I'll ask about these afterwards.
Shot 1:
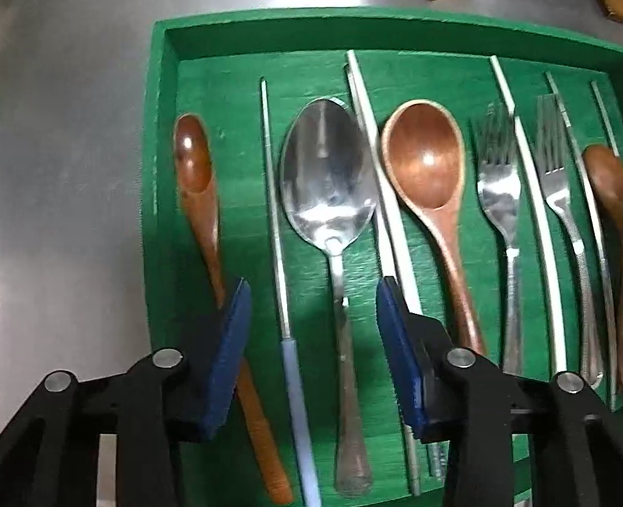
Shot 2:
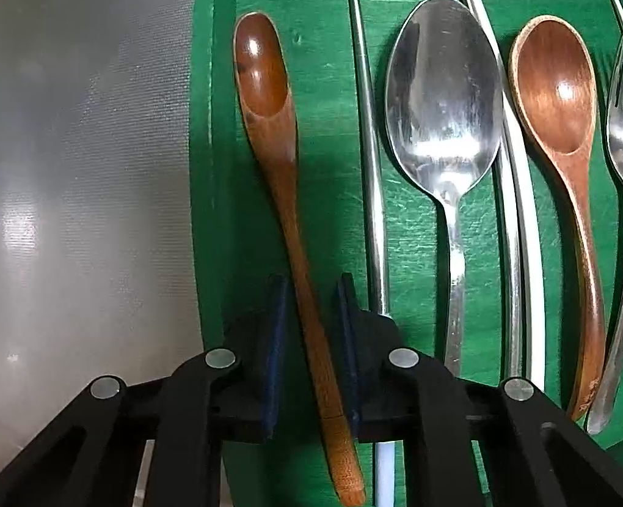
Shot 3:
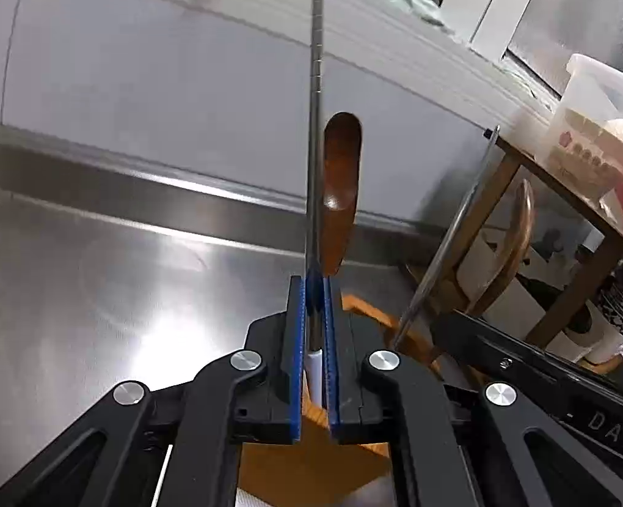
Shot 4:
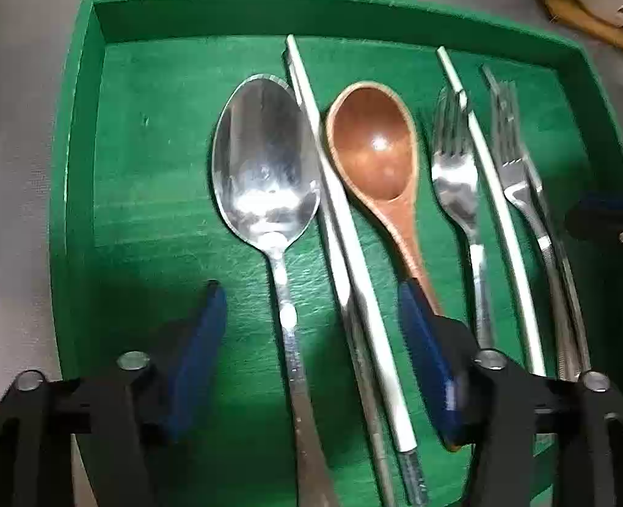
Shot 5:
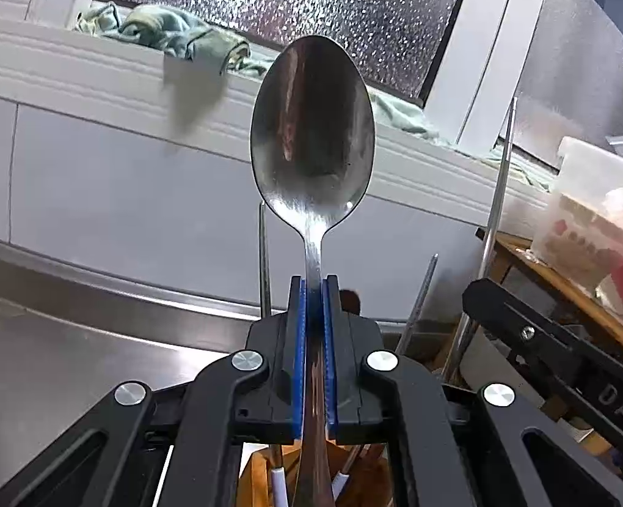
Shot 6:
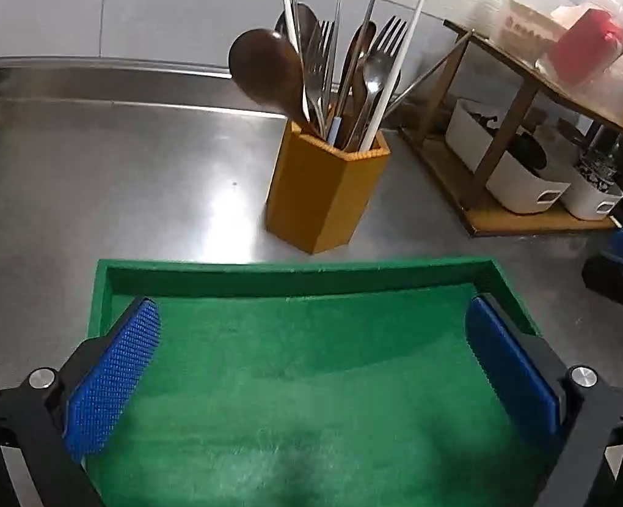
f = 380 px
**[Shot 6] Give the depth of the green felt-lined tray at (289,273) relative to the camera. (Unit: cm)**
25.4 centimeters.

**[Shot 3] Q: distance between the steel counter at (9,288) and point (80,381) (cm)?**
8.5 centimeters.

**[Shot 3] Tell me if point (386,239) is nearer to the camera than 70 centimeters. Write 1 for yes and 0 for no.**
1

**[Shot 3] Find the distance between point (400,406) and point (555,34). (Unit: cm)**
52.4 centimeters.

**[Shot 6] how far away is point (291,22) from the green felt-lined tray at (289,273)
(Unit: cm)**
19.1 centimeters.

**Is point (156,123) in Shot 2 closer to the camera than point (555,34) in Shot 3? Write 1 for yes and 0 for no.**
1

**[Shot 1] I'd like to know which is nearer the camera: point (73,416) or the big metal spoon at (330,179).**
Point (73,416).

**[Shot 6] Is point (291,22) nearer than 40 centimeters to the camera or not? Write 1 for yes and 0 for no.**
1

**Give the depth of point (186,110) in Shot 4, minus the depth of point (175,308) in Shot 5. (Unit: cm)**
-17.6 centimeters.

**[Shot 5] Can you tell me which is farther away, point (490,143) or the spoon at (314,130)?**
Point (490,143).

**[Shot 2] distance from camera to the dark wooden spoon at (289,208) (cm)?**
12.5 centimeters.

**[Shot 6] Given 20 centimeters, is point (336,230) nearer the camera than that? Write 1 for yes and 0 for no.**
0

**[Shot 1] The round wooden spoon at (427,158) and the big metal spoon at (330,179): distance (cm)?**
5.2 centimeters.

